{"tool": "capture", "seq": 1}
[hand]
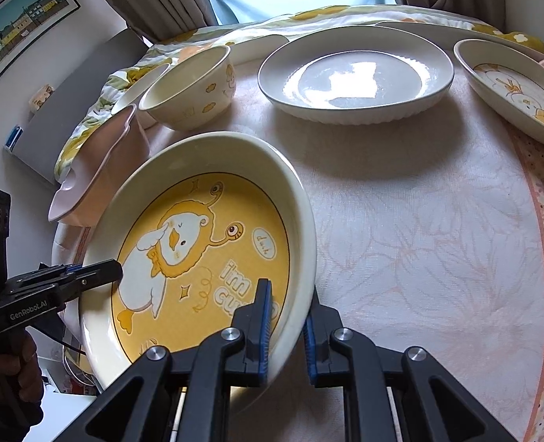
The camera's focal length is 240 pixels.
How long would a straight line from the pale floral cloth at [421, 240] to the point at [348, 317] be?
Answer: 0.058 metres
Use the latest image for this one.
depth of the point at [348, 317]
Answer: 0.112 metres
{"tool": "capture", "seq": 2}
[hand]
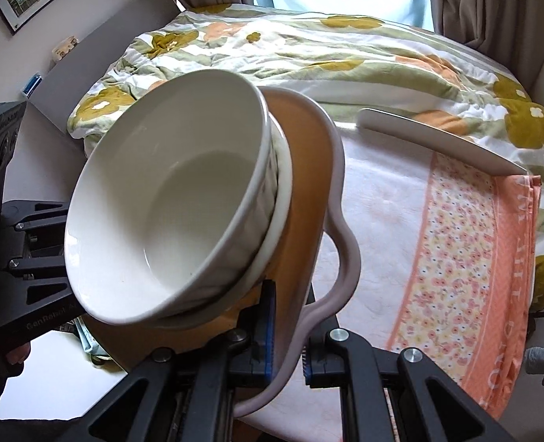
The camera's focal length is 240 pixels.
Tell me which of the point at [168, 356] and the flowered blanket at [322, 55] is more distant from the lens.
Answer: the flowered blanket at [322, 55]
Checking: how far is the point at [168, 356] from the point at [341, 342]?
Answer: 0.058 metres
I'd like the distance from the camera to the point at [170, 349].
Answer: 0.070 metres
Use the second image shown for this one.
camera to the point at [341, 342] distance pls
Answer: 0.071 metres
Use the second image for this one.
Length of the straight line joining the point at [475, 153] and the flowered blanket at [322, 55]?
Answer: 0.667 metres
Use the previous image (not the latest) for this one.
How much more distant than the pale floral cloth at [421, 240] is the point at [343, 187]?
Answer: 0.033 metres
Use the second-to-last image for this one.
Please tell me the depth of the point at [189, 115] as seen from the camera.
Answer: 0.208 metres
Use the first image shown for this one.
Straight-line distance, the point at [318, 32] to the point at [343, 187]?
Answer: 0.206 metres
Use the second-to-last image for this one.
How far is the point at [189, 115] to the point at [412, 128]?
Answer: 0.196 metres
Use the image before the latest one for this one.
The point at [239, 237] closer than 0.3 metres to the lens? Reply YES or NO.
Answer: YES
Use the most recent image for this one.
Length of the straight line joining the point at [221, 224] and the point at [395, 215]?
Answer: 0.208 metres
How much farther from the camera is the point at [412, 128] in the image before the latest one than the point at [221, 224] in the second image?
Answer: 0.029 metres
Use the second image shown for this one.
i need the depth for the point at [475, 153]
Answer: 0.225 metres
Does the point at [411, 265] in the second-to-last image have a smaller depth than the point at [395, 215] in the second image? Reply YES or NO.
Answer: YES
